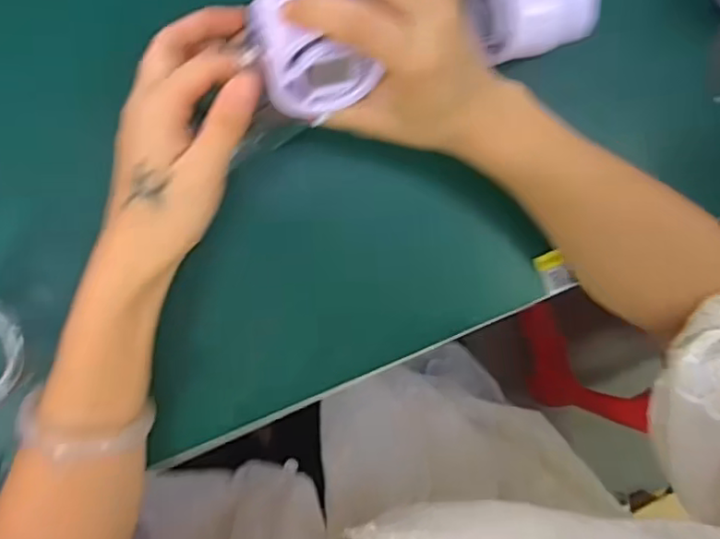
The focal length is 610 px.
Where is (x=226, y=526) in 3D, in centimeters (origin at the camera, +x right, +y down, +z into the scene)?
(-9.9, 18.5, 45.9)

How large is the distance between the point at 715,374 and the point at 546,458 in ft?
0.62

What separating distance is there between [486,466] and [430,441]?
0.04 meters

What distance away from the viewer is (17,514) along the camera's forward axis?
0.959 ft

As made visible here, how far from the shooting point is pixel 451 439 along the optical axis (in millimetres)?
478

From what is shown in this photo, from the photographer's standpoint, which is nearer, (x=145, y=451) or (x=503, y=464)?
(x=145, y=451)

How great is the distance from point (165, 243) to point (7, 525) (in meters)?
0.16

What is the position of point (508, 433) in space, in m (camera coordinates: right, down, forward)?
(0.111, 0.122, 0.490)

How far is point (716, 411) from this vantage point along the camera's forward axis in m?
0.31

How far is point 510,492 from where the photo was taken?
1.522 ft

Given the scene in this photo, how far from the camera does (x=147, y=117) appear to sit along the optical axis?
263 mm

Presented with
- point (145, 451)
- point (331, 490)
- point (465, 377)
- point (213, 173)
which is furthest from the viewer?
point (465, 377)

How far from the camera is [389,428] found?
48.2 centimetres

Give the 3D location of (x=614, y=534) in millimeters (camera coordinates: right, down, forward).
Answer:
(106, 110, 277)

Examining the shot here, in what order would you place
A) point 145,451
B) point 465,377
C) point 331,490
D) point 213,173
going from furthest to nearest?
point 465,377
point 331,490
point 145,451
point 213,173

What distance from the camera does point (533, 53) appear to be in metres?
0.34

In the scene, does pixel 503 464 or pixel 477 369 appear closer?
pixel 503 464

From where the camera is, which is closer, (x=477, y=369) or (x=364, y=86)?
(x=364, y=86)

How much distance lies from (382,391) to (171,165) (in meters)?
0.30

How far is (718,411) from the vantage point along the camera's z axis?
0.31 meters

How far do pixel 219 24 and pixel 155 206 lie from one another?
104 millimetres

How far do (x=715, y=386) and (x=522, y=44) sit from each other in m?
0.20

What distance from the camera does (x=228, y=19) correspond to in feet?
0.98
